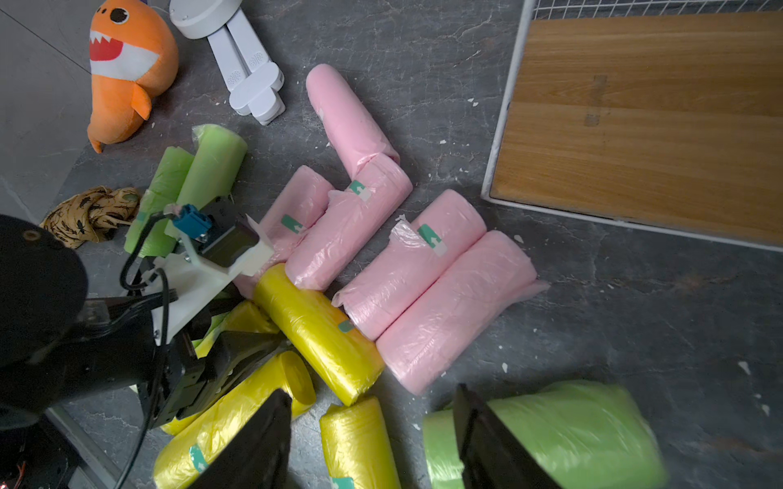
Q1. If the two vertical halves of the frame changed places, would the green roll at pixel [580, 426] be found to the right of the centre line?
A1. no

Q2. If motion from the green roll at pixel [580, 426]'s position to the yellow roll at pixel [341, 353]'s position continued one more equal step, would it end up to the right or left of the yellow roll at pixel [341, 353]?
A2. left

Q3. To move the pink roll at pixel [487, 280] onto the spot of the yellow roll at pixel [341, 353] by the shortest path, which way does it go in the image, right or left?
A3. left

